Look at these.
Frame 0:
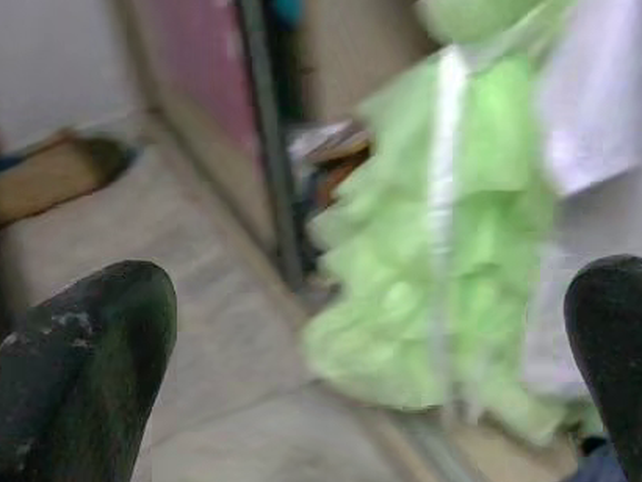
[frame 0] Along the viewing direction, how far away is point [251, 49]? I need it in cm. 85.9
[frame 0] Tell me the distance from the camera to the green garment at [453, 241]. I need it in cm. 68.2
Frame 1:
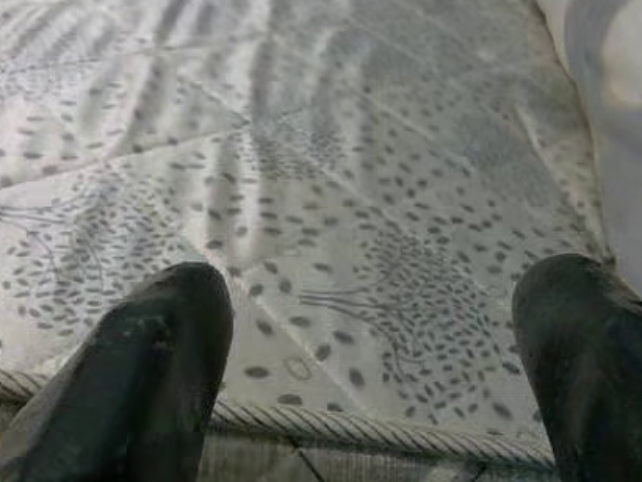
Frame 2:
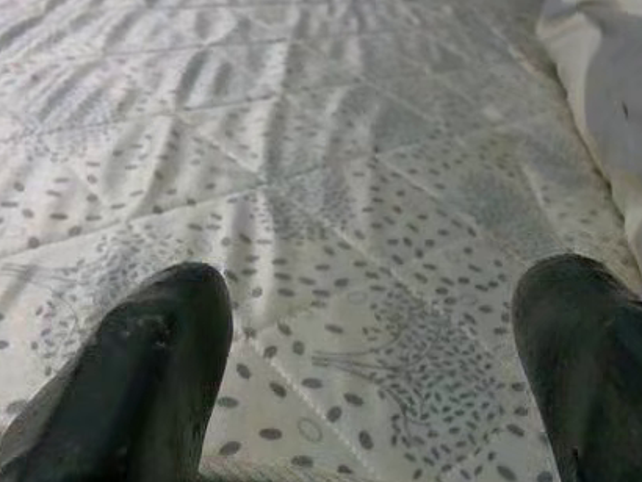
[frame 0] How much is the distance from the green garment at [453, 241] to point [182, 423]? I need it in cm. 57.3
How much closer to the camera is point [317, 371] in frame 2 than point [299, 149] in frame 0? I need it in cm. 70.8
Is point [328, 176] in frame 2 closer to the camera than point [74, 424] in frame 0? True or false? False.
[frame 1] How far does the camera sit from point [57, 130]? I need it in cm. 33.9
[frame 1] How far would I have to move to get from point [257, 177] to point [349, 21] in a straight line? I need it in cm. 27.1
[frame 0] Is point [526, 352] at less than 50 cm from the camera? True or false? False.
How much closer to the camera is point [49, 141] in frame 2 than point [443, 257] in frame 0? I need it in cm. 29.9
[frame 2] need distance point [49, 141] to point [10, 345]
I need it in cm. 16.8
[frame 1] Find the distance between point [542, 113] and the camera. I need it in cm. 51.1
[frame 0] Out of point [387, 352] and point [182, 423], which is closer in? point [387, 352]
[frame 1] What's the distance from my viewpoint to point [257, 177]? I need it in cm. 34.1
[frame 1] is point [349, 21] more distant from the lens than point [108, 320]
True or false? True.
